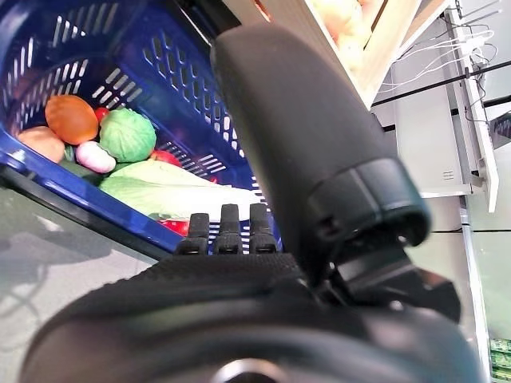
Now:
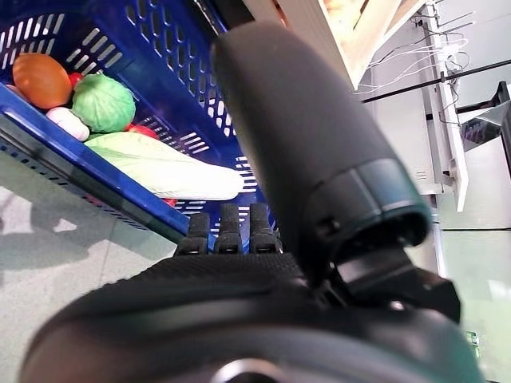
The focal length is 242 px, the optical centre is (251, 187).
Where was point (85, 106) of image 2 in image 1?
[111, 141]
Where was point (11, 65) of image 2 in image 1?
[43, 108]
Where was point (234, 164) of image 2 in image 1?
[250, 184]
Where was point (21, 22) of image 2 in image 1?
[52, 71]
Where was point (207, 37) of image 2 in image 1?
hidden
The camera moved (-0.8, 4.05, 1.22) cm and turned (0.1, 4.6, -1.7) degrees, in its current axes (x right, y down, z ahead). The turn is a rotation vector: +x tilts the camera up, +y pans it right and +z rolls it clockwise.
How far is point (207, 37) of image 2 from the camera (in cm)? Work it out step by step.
Match in image 1: hidden, so can't triangulate
Depth ≈ 34.4 cm
